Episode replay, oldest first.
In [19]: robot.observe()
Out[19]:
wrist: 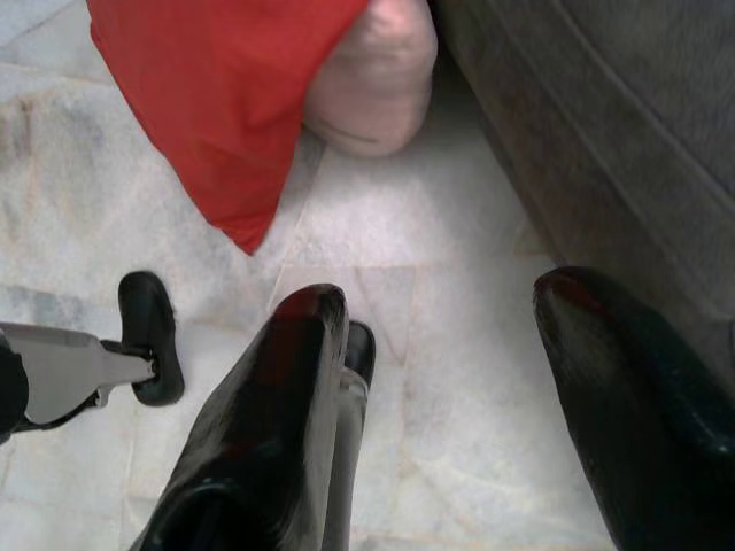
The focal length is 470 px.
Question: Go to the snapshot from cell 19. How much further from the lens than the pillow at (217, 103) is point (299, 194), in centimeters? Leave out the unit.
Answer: 28.3

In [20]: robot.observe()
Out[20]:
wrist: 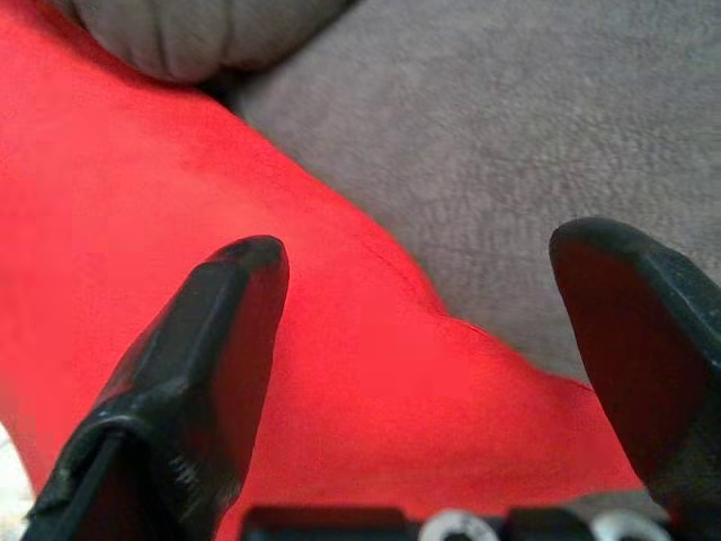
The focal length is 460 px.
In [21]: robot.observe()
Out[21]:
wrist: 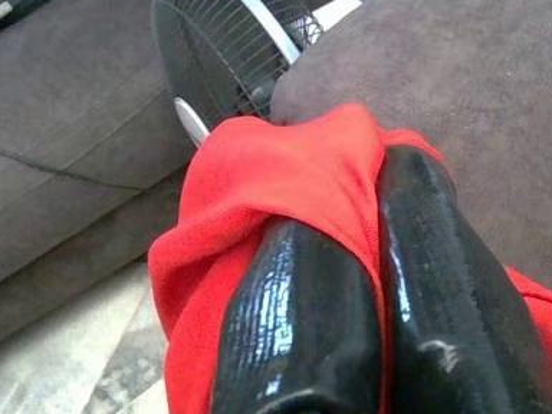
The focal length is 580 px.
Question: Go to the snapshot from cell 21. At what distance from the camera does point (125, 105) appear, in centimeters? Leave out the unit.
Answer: 79.1

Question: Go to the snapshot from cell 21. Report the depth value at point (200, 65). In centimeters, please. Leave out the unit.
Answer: 60.9

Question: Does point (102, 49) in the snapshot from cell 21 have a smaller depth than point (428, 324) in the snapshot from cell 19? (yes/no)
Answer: no

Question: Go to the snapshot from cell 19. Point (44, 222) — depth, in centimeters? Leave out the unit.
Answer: 67.3

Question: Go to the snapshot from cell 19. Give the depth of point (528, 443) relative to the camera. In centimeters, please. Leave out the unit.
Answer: 60.5

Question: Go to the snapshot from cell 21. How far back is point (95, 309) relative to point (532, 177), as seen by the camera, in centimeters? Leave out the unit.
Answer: 79.9

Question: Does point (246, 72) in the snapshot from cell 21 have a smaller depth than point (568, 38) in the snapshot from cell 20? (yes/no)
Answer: no

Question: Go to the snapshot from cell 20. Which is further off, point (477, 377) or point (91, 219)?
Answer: point (91, 219)

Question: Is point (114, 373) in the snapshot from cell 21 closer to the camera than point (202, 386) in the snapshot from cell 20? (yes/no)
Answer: no

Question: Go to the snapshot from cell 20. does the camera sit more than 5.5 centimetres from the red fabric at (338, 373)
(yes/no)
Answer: yes

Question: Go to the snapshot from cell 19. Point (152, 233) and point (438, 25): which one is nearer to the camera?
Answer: point (438, 25)

